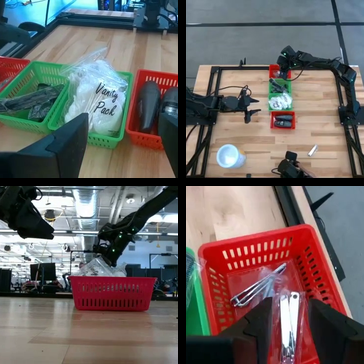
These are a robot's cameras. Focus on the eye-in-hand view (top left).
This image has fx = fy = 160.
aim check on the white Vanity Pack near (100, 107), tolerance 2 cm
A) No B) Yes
A

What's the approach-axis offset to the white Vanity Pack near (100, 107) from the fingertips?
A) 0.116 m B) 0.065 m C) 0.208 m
A

